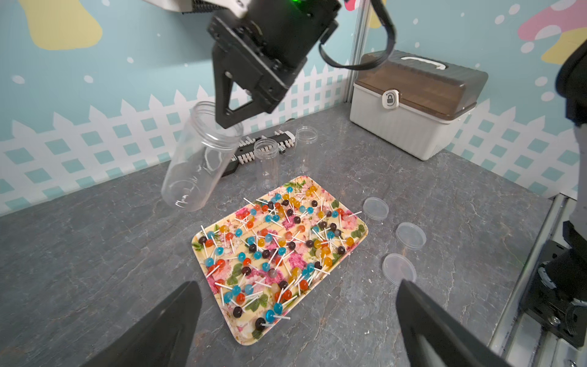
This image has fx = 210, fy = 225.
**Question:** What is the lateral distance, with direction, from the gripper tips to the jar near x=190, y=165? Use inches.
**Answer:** left: 4.3 inches

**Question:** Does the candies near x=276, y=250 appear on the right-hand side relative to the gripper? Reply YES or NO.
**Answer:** NO

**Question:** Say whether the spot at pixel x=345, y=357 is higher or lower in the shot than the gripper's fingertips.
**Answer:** lower

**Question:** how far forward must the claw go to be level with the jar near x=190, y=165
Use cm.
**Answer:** 13.2 centimetres

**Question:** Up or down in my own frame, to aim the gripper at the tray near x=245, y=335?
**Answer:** down

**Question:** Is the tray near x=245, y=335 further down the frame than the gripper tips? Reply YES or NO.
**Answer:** YES

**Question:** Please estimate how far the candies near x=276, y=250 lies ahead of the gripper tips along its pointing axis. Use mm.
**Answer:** 222 millimetres

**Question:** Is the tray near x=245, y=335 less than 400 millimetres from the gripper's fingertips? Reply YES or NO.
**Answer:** YES

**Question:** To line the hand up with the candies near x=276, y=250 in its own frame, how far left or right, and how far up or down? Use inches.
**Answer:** left: 1.5 inches, down: 7.8 inches

